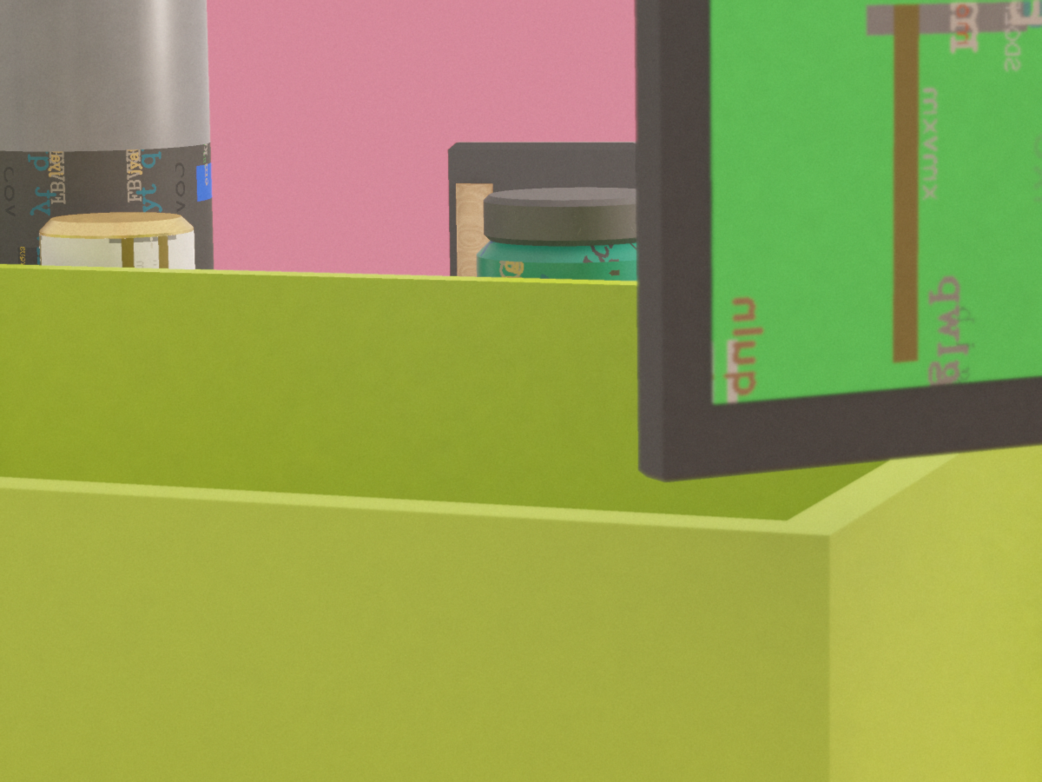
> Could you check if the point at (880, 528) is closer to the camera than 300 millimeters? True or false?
False.
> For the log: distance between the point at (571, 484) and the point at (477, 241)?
1316 millimeters.
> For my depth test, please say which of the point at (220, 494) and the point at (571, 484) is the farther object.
The point at (571, 484).
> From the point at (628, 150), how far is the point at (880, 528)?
1701 millimeters.
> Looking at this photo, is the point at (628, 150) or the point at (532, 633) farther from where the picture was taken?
The point at (628, 150).
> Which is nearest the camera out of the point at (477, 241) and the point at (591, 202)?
The point at (591, 202).
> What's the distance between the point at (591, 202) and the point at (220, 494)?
430 millimeters.
